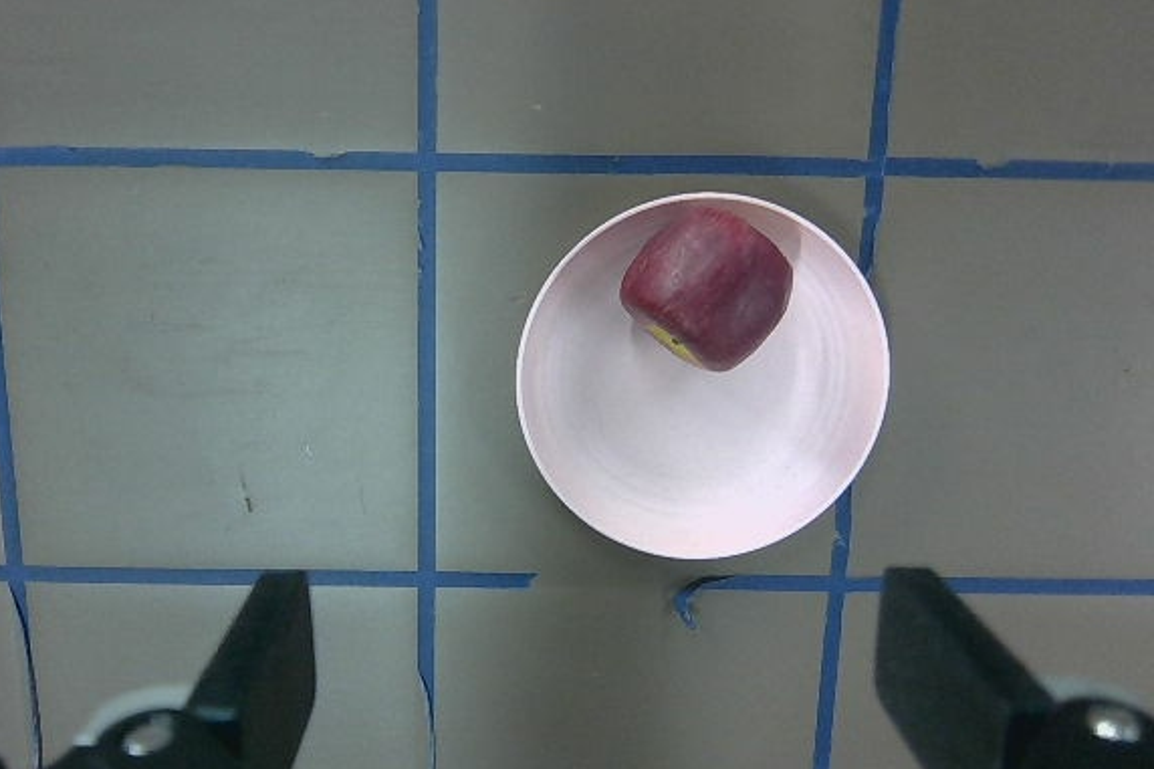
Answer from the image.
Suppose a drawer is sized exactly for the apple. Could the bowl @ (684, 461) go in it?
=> no
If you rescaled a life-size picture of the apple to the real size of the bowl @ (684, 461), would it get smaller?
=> no
